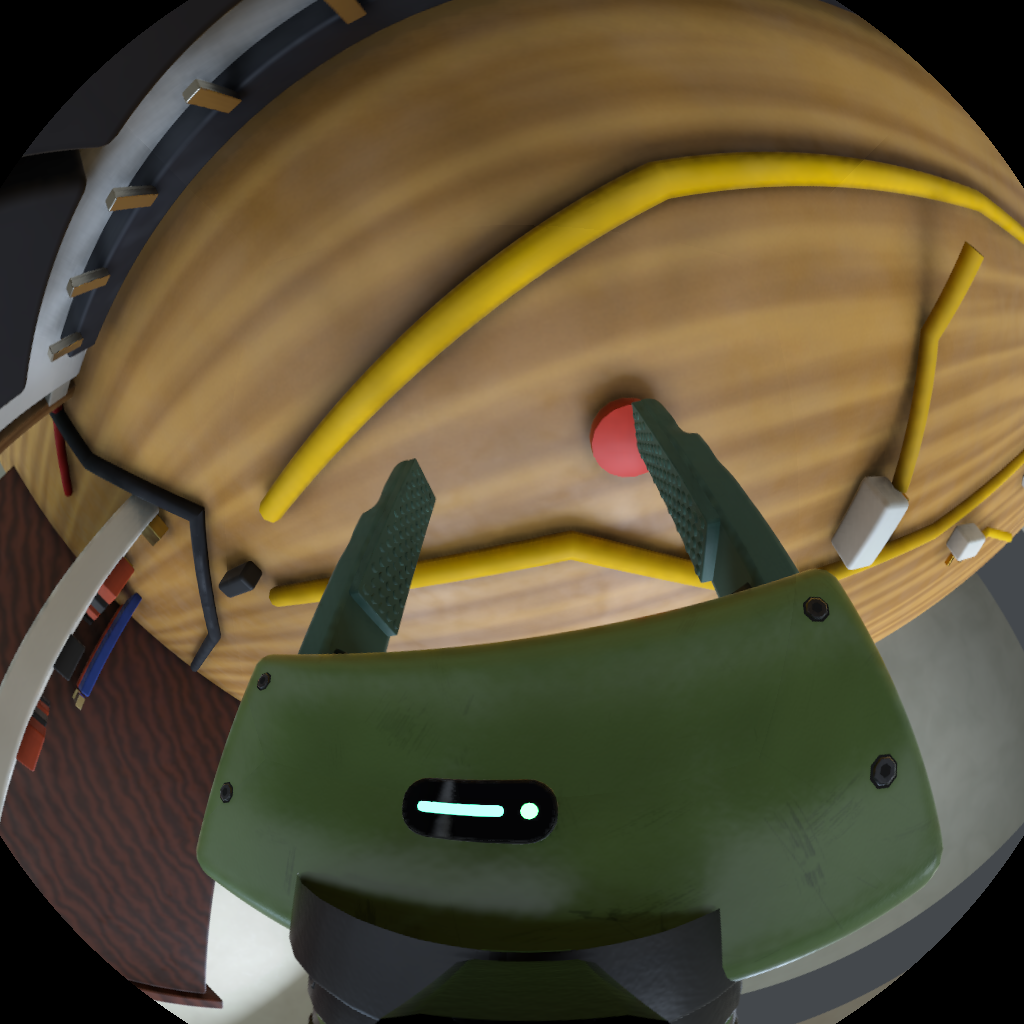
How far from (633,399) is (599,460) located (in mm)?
34

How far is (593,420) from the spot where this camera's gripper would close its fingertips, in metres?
0.05

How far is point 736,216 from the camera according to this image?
0.10 metres

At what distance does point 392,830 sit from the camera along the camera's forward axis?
0.03m

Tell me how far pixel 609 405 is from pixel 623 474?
0.04m

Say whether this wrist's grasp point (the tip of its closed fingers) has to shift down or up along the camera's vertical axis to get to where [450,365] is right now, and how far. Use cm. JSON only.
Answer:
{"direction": "up", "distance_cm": 4.3}

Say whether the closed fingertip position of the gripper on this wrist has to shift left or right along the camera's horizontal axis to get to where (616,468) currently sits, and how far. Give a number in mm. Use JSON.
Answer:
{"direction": "right", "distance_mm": 46}

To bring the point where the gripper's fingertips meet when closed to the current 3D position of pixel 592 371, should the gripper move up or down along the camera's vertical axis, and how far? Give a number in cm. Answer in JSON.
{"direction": "up", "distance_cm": 4.0}

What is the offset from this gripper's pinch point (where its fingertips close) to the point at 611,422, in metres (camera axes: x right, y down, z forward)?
(0.040, -0.016, 0.015)

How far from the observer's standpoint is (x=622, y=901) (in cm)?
2.0

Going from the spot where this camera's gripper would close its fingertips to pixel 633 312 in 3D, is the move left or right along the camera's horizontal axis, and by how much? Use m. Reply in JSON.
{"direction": "right", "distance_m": 0.048}

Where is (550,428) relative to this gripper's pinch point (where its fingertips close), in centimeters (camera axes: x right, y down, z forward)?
(1.3, -1.7, 3.5)

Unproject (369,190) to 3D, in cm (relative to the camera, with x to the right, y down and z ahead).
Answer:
(-6.1, -13.7, 10.5)

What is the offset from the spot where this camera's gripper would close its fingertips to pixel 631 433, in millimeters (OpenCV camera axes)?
(50, -11, 16)

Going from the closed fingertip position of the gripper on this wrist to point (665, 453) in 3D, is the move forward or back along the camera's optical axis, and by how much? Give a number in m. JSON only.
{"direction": "back", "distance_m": 0.048}

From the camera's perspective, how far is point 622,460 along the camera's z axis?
0.17m

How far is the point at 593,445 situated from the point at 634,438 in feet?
0.07

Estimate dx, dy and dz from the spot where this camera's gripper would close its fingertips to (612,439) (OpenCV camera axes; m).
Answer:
(0.041, -0.009, 0.020)

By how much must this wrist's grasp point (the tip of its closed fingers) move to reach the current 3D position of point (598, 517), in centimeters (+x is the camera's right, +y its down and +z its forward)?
(4.6, 2.8, 7.0)

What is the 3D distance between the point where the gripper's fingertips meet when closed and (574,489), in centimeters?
6.6
